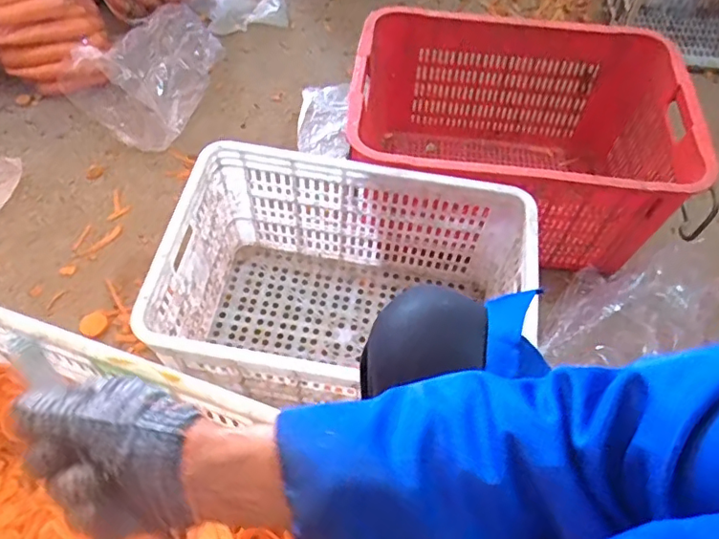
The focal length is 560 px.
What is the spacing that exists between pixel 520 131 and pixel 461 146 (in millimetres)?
162

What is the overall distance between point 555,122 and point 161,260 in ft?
3.419

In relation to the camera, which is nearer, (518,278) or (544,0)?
(518,278)

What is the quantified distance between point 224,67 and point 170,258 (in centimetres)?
90.0

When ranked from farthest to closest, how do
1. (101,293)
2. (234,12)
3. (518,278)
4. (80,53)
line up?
(234,12), (80,53), (101,293), (518,278)

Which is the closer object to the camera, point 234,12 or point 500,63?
point 500,63

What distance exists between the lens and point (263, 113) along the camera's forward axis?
1.447 meters

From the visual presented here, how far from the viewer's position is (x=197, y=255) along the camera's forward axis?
0.923 m

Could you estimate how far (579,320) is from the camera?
1057 mm

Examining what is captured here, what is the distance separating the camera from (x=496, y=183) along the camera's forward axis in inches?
35.59

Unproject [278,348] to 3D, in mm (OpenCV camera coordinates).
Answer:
(-147, 143, 1025)

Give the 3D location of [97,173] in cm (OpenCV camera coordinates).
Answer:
(-60.1, -22.0, 129.3)

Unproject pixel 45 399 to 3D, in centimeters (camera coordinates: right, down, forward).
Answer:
(-20.1, 8.4, 36.2)

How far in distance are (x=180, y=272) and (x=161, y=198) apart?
1.447ft

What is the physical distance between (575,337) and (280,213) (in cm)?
58.2

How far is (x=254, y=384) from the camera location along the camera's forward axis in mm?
825

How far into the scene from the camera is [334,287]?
109.9cm

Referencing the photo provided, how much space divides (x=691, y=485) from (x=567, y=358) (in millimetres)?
767

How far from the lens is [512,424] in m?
0.340

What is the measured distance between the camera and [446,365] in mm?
471

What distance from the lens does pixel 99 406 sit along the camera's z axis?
354mm

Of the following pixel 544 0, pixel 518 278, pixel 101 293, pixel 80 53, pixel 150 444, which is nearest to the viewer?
pixel 150 444

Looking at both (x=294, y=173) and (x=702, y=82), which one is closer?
(x=294, y=173)
